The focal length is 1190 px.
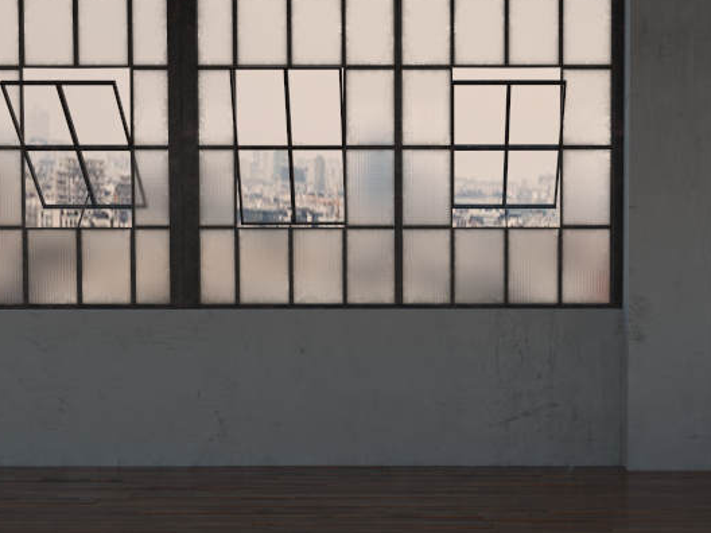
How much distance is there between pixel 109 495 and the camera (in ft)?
19.5

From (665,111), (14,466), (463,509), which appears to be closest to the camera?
(463,509)

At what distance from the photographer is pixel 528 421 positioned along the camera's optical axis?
6.66 metres

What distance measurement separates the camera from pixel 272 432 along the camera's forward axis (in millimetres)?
6778

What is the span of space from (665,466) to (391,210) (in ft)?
6.89

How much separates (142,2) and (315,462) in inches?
109

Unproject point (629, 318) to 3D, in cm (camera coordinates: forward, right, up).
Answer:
(643, 150, -28)

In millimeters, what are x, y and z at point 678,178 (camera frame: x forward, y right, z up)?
(6414, 1756, 482)

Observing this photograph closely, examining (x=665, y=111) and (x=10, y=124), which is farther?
(x=10, y=124)

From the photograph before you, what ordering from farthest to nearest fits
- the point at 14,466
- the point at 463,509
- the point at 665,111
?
1. the point at 14,466
2. the point at 665,111
3. the point at 463,509

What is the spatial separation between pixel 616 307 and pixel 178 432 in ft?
8.46

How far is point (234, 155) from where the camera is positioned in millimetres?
6865

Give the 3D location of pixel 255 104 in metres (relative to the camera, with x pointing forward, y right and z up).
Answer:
(6.79, -0.55, 0.90)

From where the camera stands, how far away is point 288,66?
264 inches

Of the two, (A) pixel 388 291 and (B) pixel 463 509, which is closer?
(B) pixel 463 509

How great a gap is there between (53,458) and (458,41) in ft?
10.8

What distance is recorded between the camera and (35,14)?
6977 millimetres

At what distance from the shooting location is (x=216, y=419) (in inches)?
268

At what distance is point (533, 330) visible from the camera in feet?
21.8

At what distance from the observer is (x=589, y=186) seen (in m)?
6.71

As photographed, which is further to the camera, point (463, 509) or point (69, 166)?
point (69, 166)

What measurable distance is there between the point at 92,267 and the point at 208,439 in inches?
46.6

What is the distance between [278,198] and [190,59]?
2.98 feet
